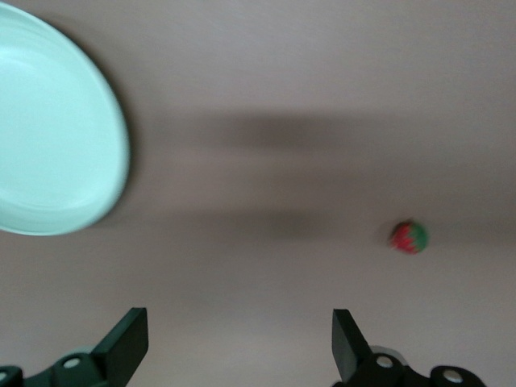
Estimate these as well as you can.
If the hand keeps moving straight where it points, how far until the fingertips are level with the pale mint-green plate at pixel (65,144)?
A. 13 centimeters
B. 6 centimeters
C. 4 centimeters
D. 9 centimeters
A

To line the hand up with the pale mint-green plate, how far left or right, and how far up or down?
A. right: 17 centimeters, down: 10 centimeters
B. left: 17 centimeters, down: 10 centimeters
C. left: 17 centimeters, up: 10 centimeters
D. right: 17 centimeters, up: 10 centimeters
C

